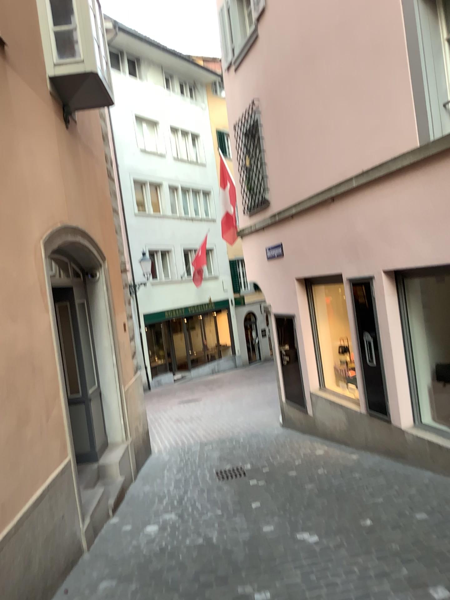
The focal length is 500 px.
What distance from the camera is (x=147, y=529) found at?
4516mm

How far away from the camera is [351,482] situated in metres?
4.98

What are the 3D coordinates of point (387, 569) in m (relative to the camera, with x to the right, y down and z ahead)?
(1.04, 1.76, 3.24)

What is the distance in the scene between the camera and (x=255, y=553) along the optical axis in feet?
12.5

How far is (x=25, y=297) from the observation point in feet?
12.0

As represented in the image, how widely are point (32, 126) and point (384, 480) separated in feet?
15.0

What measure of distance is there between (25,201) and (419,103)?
3516mm

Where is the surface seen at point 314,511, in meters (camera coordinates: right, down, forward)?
(0.79, 1.91, 4.48)

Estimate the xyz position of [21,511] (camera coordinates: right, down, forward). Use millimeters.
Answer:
(-1250, 1298, 3049)

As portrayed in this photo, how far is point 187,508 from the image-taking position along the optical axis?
497 centimetres

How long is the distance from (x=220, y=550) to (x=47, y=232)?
3.04m

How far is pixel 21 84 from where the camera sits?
4.10 metres

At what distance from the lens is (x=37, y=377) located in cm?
367

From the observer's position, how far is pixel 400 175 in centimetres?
480

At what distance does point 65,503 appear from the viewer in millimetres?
3967

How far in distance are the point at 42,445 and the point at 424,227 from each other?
3.75m
